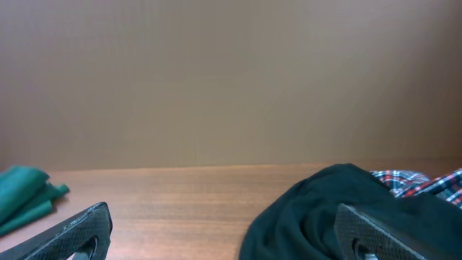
### gripper to the black garment located at 291,234: go left or go right?
right

### How far must I push the gripper forward so the fingertips line up with the black garment located at 291,234? I need it in cm. A rough figure will do. Digits only.
14

